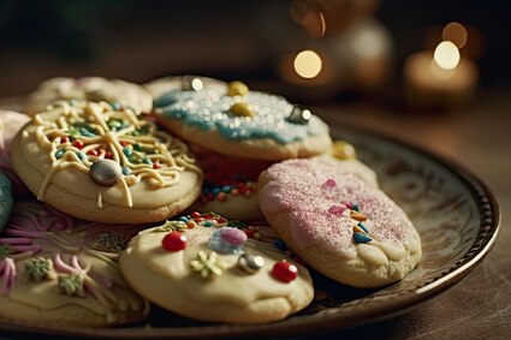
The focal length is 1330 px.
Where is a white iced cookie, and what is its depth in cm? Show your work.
Position in the image: (215, 273)
Opposite edges: (122, 254), (312, 294)
Size in pixels = √((312 − 122)² + (294 − 254)²) = 194 px
Physical size ≈ 6.9 cm
Depth = focal length × physical size ÷ size in pixels = 1330 × 6.9 ÷ 194 = 47.3 cm
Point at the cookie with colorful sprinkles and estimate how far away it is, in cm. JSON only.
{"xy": [53, 270], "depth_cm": 48.0}
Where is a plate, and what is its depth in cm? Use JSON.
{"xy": [331, 310], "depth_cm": 47.0}
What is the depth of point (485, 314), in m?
0.519
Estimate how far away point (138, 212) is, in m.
0.499
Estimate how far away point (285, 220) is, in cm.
50.0
